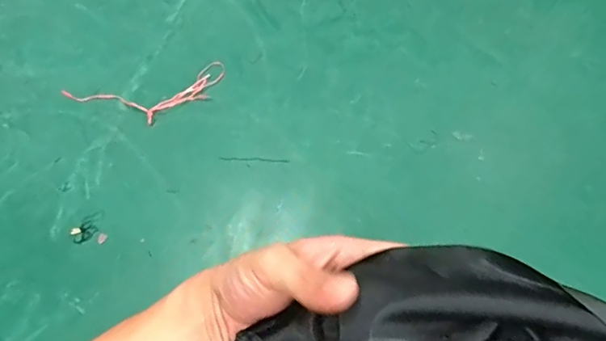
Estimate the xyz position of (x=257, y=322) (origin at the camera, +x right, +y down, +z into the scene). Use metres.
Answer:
(-0.030, 0.098, 0.334)

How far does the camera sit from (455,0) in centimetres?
124.0

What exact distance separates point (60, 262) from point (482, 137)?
870mm

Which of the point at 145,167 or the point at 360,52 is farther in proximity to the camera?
the point at 360,52

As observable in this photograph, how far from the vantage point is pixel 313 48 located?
122.0 cm

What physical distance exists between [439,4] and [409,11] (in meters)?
0.074

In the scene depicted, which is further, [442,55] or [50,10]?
[50,10]

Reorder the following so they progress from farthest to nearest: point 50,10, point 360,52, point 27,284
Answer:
point 50,10 > point 360,52 > point 27,284

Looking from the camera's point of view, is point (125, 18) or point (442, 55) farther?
point (125, 18)

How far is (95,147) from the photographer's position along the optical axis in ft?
3.575

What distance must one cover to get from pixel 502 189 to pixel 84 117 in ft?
2.938

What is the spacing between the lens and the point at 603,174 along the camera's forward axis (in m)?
1.012

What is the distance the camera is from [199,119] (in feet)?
3.704

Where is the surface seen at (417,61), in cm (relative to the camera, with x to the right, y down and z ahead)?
(26.0, -24.9, 117.2)

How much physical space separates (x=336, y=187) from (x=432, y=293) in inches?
30.58

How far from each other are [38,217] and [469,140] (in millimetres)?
886

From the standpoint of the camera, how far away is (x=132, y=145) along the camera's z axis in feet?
3.614

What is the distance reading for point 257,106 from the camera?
3.748 feet

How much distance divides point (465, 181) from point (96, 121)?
31.21 inches

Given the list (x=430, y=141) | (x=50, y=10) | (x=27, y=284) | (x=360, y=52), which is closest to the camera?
(x=27, y=284)

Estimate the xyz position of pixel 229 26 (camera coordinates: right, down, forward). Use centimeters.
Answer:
(-18.0, -35.1, 125.4)

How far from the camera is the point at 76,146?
1.091 meters

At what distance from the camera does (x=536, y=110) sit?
1099mm
